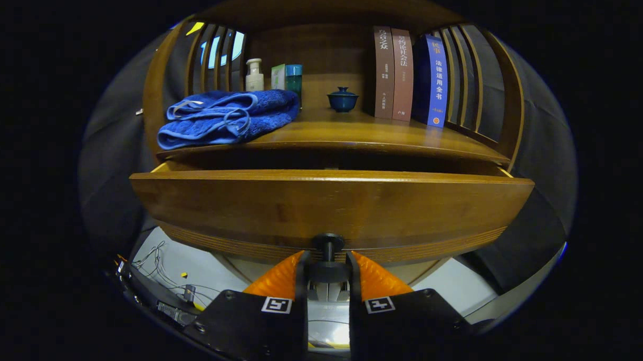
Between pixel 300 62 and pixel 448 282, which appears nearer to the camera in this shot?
pixel 300 62

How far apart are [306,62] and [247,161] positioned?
1.379ft

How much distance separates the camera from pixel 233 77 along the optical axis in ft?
1.125

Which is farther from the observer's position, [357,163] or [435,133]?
[435,133]

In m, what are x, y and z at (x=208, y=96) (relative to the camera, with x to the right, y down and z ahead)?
(-0.194, -0.165, 0.210)

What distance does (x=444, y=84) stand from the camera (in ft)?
0.721

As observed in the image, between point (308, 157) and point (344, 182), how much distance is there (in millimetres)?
62

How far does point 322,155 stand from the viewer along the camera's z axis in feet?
0.505

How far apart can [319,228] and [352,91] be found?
0.447m

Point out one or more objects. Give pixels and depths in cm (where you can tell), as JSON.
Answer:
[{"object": "dark blue lidded cup", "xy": [343, 99], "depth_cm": 32.5}, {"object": "teal container", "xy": [294, 78], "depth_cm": 31.2}, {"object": "countertop", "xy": [357, 132], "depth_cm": 18.3}, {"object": "small dark knob", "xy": [328, 242]}, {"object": "drawer", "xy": [331, 205]}, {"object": "pale bottle", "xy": [255, 76], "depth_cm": 30.9}]

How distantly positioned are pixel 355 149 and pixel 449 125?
11.85 inches

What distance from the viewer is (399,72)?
9.57 inches

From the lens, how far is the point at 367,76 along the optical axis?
0.387m

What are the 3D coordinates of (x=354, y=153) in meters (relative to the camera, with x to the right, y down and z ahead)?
(0.029, -0.028, 0.150)

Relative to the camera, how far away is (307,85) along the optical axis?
1.375ft

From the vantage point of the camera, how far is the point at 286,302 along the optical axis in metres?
0.063

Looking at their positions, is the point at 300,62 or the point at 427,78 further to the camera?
the point at 300,62

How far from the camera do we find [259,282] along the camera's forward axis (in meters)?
0.085
